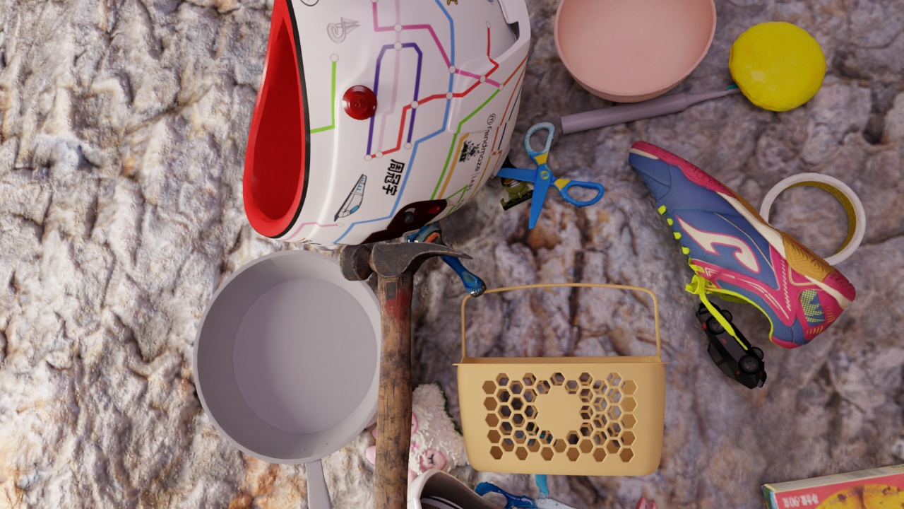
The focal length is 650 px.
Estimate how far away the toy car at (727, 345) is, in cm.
61.4
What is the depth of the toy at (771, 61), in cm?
64.3
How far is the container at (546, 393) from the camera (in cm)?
59.5
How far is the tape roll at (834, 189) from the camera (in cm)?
62.7
